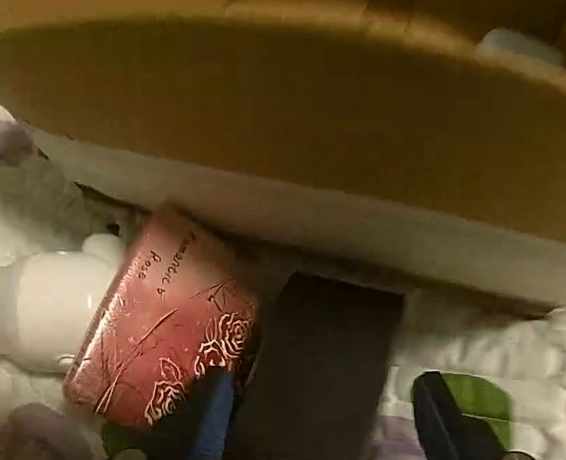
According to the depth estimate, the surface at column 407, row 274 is 129 mm from the camera.
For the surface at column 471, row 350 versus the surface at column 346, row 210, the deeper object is the surface at column 471, row 350.
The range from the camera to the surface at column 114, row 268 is 136 mm.
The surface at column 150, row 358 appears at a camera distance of 121 mm.
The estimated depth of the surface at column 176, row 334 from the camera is 127 mm.
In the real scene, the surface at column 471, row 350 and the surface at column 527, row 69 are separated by 108 mm, point to point.
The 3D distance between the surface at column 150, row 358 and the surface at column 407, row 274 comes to 82 mm.
